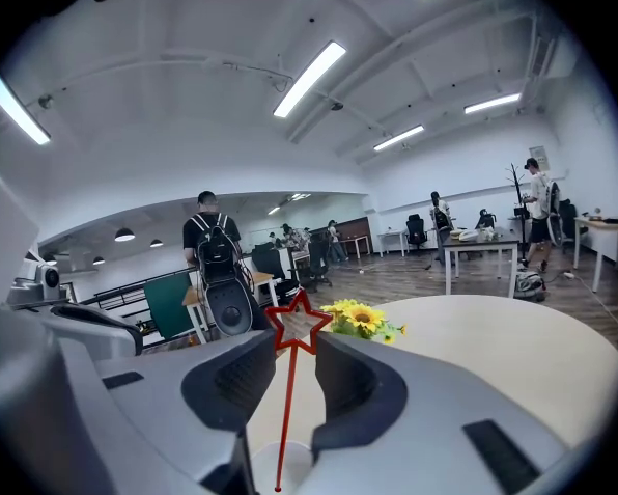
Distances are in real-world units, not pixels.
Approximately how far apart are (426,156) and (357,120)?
1.992 m

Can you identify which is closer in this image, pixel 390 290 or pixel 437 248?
pixel 390 290

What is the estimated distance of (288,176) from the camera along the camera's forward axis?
3011 millimetres

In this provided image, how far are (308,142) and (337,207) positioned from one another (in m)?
2.616

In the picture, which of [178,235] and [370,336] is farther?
[178,235]

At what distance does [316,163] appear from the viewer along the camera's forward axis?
348.4cm

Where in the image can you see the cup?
[293,461]

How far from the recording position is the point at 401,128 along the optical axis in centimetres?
282.1

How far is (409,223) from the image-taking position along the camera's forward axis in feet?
12.699

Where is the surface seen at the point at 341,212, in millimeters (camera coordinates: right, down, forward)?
(1163, -1254, 5472)

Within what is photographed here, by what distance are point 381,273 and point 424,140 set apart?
3.526m

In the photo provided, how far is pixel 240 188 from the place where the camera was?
2.422 metres

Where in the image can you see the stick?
(288, 402)

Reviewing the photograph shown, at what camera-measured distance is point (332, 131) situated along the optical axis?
3.076 meters

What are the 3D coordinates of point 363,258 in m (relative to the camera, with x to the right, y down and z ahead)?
(1.653, 0.339, 4.630)

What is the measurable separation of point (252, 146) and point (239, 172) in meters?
0.649

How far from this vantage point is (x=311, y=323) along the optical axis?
183.8cm

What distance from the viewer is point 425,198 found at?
11.411 ft

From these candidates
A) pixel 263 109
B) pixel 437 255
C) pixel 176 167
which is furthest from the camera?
pixel 437 255
